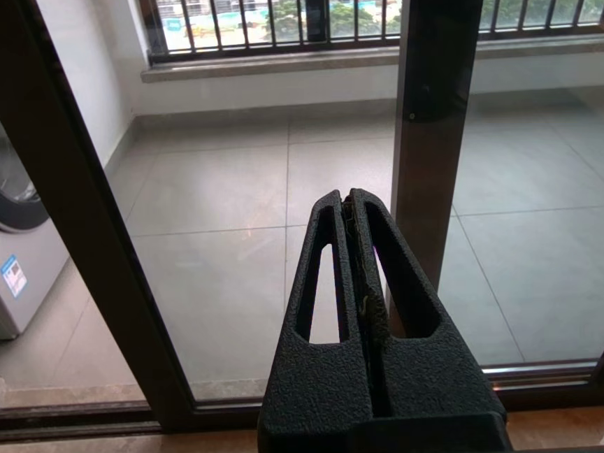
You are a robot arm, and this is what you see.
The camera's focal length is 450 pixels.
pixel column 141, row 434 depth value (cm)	102.3
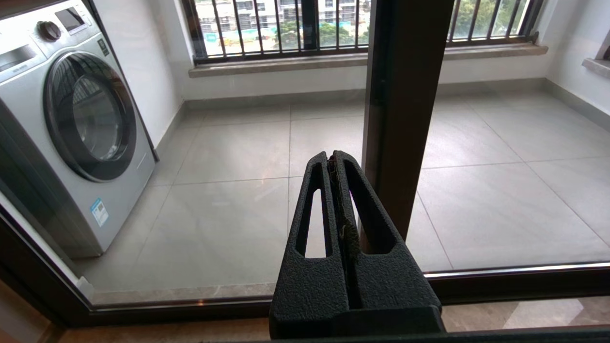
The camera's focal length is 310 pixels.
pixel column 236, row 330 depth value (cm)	95.2
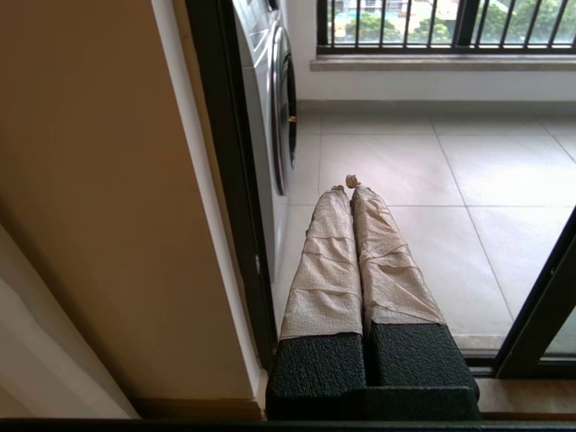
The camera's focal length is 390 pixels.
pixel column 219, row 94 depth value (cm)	54.0
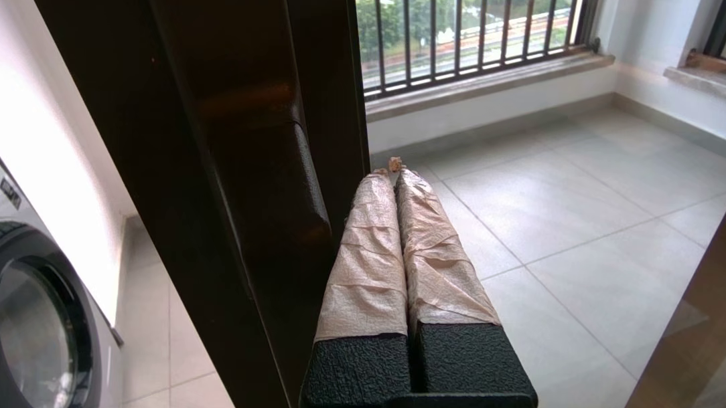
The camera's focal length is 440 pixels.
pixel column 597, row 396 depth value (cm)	116.8
